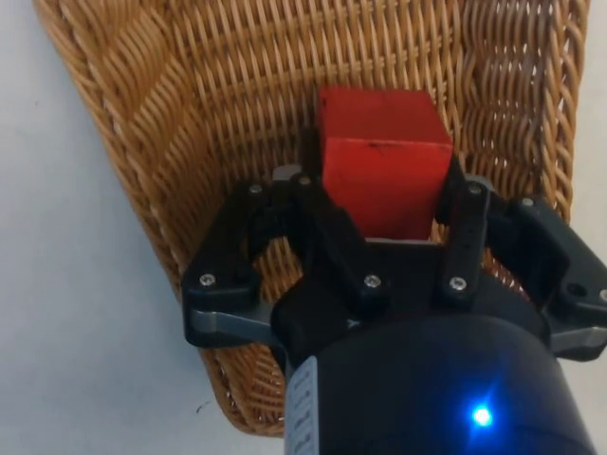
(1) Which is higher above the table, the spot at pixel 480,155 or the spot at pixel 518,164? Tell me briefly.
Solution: It's the spot at pixel 518,164.
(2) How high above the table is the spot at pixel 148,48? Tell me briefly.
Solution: It's 3.0 cm up.
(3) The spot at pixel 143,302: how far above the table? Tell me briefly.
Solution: Its height is 0.0 cm.
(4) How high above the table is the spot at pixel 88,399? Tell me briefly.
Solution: Its height is 0.0 cm.
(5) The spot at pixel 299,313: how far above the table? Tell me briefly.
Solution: It's 17.5 cm up.
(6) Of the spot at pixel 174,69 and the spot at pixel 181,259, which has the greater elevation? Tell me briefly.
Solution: The spot at pixel 181,259 is higher.
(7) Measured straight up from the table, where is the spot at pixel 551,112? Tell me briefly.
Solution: Its height is 5.8 cm.
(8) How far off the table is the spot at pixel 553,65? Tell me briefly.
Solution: It's 5.7 cm up.
